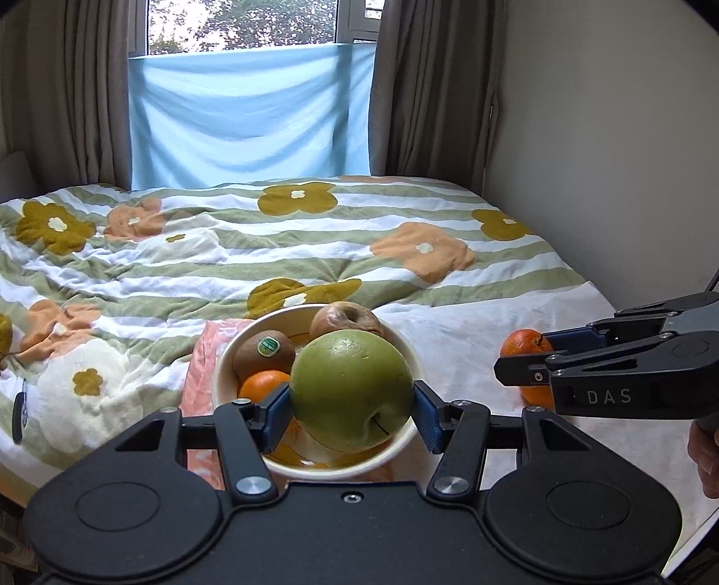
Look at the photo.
### Does the green apple at (x=350, y=382) surpass 0.06 metres in width? Write 1 for yes and 0 for no.
0

### How far back from the lens is the kiwi at (x=268, y=350)?
I'd say 0.310 metres.

### Estimate the camera's range to the wrinkled brown apple at (x=338, y=315).
0.315 metres from the camera.

